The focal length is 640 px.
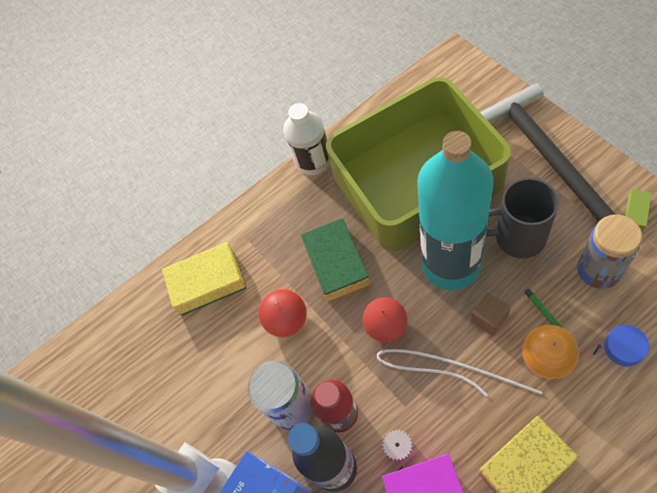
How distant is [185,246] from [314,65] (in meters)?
1.276

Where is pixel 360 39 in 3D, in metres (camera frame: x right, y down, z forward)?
(0.111, -0.704, 2.165)

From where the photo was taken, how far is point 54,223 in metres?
2.021

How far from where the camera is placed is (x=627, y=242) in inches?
31.76

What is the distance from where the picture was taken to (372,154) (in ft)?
3.488

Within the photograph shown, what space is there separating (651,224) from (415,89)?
0.408 metres

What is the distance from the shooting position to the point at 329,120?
2.033 m

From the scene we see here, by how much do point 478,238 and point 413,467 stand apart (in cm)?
29.3

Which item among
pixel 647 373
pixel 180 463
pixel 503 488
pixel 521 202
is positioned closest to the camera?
pixel 180 463

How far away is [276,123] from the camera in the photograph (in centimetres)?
206.1

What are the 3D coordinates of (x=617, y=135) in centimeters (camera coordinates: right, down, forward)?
(84.2, -32.4, 184.8)

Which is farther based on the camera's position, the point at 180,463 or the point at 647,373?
the point at 647,373

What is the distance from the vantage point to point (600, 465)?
2.640 ft

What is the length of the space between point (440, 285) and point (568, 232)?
21.1 cm

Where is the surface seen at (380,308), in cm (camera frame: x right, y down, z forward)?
(7.2, 8.6, 88.1)

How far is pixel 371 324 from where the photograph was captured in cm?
88.0

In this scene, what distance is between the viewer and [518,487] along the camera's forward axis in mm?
778

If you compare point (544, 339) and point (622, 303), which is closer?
point (544, 339)

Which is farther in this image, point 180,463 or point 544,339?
point 544,339

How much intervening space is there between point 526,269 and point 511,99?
0.296 metres

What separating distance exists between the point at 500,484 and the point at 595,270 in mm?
310

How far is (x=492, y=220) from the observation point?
3.210 feet

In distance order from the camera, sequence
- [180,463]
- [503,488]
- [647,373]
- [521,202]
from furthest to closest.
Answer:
[521,202]
[647,373]
[503,488]
[180,463]
